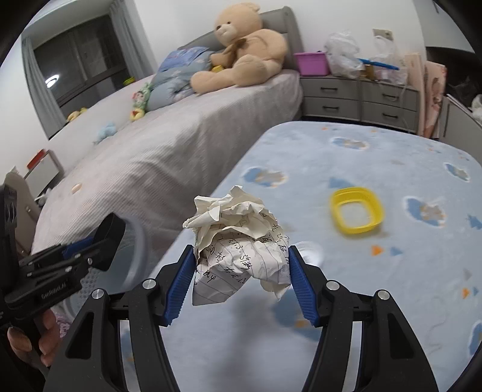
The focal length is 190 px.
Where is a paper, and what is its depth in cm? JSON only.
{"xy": [241, 242], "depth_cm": 10.8}
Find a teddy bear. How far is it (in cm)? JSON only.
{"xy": [255, 52], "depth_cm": 100.8}
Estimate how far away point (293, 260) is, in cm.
9.8
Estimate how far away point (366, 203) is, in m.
0.22
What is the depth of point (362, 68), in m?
0.72
